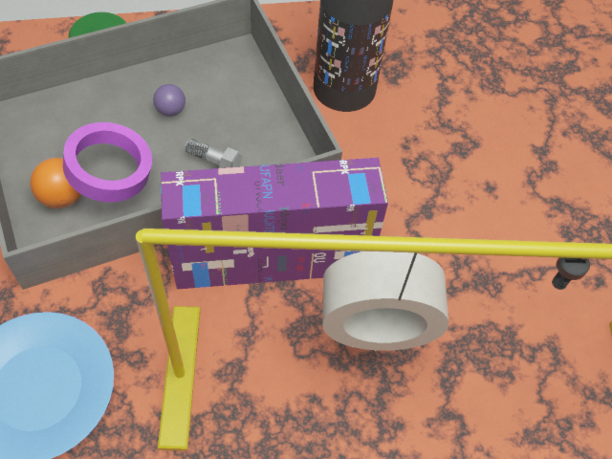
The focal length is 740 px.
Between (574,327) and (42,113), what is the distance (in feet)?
2.369

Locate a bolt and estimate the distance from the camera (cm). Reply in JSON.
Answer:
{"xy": [570, 271], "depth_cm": 55.9}

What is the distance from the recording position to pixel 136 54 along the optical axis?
1.013m

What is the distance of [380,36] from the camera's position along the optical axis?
0.906 meters

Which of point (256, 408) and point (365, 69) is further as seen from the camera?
point (365, 69)

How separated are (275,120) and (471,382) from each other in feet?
1.381

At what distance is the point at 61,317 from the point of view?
0.808 meters

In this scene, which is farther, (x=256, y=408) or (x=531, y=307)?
(x=531, y=307)

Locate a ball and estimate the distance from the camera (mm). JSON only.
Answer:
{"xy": [169, 99], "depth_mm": 948}

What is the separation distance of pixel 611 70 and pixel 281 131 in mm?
486

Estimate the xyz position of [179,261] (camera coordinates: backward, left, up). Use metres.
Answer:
(-0.795, 0.138, -0.035)

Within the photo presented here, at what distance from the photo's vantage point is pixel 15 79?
963mm

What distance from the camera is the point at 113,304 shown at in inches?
32.89

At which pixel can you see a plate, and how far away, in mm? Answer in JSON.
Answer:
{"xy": [33, 387], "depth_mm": 775}

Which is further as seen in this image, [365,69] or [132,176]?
[365,69]

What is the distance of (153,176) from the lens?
92.9 cm

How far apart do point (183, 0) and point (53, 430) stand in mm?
1544

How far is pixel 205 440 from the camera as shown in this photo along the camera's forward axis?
0.760 meters

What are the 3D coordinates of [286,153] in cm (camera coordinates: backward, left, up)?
(-95.8, 2.6, 9.9)

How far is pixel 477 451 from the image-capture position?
2.526ft
